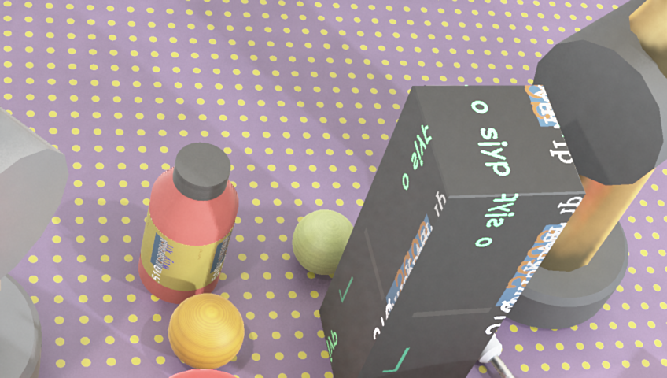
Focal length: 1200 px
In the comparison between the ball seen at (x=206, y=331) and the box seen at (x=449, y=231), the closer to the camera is the box.
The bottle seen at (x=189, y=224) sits 64.9 centimeters from the camera.
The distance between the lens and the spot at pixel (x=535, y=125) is 56.8 centimeters.
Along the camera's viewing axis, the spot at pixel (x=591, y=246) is 72.7 centimeters out.
